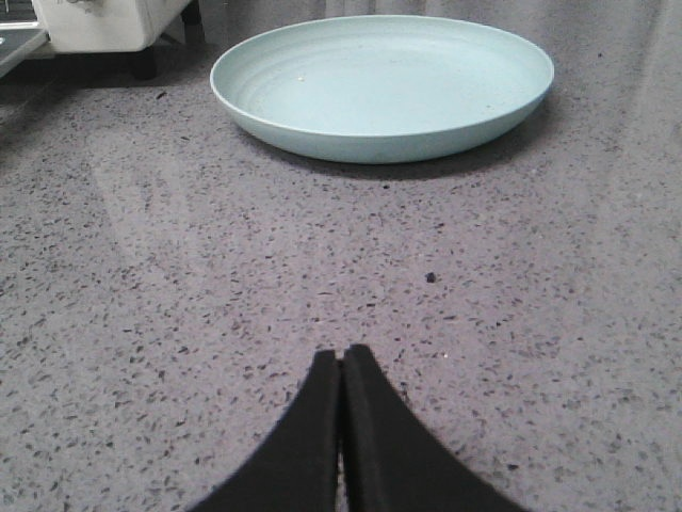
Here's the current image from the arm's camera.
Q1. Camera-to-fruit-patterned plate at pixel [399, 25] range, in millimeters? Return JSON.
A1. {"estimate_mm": null}

Q2. Locate a pale teal round plate and estimate the distance from the camera (millimeters). Return JSON.
A2. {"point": [384, 86], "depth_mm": 352}

